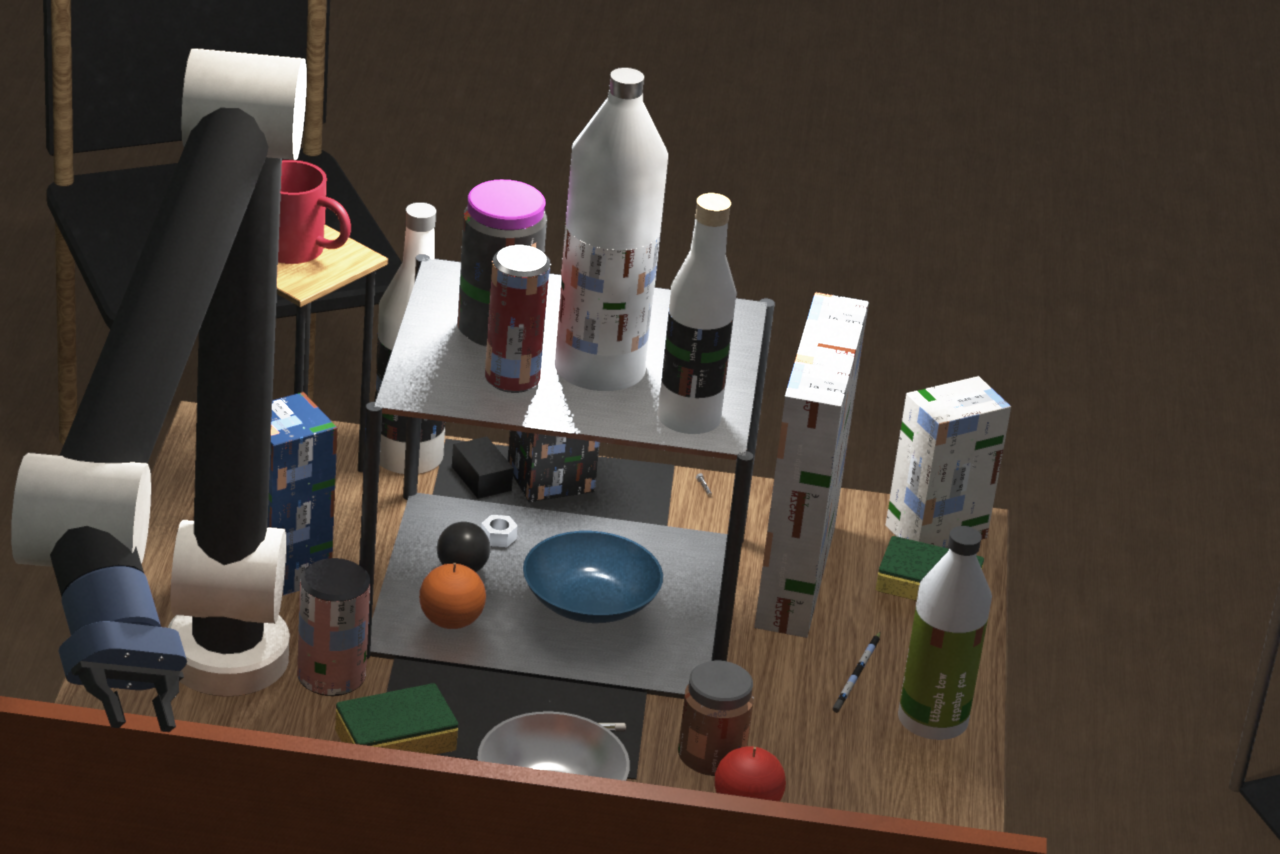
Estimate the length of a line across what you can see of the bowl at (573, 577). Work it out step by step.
True size ≈ 13.9 cm
Edges: (524, 577), (662, 577)
Size in pixels = 662 - 524 = 138 px
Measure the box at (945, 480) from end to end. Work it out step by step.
True size ≈ 17.7 cm
Edges: (935, 545), (962, 380)
Size in pixels = √((962 - 935)² + (545 - 380)²) = 167 px
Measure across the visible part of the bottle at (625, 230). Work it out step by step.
True size ≈ 8.5 cm
Edges: (566, 224), (659, 234)
Size in pixels = √((659 - 566)² + (234 - 224)²) = 94 px
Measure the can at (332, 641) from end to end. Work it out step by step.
True size ≈ 13.3 cm
Edges: (330, 695), (336, 558)
Size in pixels = √((336 - 330)² + (695 - 558)²) = 137 px
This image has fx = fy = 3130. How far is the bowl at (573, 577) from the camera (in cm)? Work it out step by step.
Distance from the camera = focal length · true size / size in pixels = 3130 · 13.9 / 138 = 315.3 cm
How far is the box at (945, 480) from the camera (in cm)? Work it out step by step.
Distance from the camera = focal length · true size / size in pixels = 3130 · 17.7 / 167 = 331.7 cm
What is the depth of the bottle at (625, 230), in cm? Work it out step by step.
Distance from the camera = focal length · true size / size in pixels = 3130 · 8.5 / 94 = 283.0 cm
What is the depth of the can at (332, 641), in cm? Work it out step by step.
Distance from the camera = focal length · true size / size in pixels = 3130 · 13.3 / 137 = 303.9 cm
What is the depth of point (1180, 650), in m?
4.634
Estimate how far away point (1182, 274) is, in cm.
555.9
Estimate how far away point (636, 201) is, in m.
2.837
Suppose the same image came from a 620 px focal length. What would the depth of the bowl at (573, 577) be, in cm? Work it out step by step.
Distance from the camera = focal length · true size / size in pixels = 620 · 13.9 / 138 = 62.4 cm
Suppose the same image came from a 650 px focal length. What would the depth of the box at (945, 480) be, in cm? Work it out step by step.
Distance from the camera = focal length · true size / size in pixels = 650 · 17.7 / 167 = 68.9 cm
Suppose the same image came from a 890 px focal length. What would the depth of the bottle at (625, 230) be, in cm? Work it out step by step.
Distance from the camera = focal length · true size / size in pixels = 890 · 8.5 / 94 = 80.5 cm
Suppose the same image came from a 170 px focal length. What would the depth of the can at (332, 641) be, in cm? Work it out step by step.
Distance from the camera = focal length · true size / size in pixels = 170 · 13.3 / 137 = 16.5 cm
